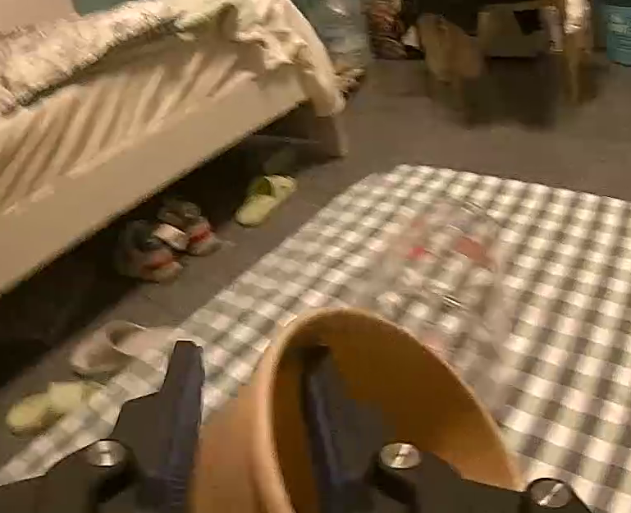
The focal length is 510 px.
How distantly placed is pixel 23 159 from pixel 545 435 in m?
1.083

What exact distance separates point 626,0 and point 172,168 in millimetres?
2179

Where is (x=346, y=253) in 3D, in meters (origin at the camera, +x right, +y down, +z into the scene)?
(0.020, -0.002, 0.321)

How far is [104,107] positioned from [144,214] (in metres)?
0.369

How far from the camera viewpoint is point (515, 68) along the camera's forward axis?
211.8 cm

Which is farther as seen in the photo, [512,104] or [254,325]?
[512,104]

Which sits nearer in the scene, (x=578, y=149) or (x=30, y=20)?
(x=578, y=149)

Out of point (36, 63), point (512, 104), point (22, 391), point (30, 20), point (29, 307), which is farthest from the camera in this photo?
point (30, 20)

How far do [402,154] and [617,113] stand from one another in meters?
0.863

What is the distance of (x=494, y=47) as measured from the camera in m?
2.137

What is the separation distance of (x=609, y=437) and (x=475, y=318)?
0.096m

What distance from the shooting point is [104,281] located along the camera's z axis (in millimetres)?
1380

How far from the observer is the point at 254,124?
4.585 ft

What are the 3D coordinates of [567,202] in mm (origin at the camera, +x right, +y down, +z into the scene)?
(171, -34, 311)

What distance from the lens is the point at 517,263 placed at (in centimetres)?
27.7

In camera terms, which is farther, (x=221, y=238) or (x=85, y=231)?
(x=221, y=238)

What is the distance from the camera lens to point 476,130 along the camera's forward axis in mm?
1690

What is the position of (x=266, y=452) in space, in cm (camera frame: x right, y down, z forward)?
(-0.8, 3.5, 8.6)

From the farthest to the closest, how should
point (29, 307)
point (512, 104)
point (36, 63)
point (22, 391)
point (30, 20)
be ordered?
point (30, 20), point (512, 104), point (29, 307), point (22, 391), point (36, 63)

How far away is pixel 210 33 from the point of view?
121.1 centimetres

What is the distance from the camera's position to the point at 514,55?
2134 millimetres

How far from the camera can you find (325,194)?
152.5 centimetres

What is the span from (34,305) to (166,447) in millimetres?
1357
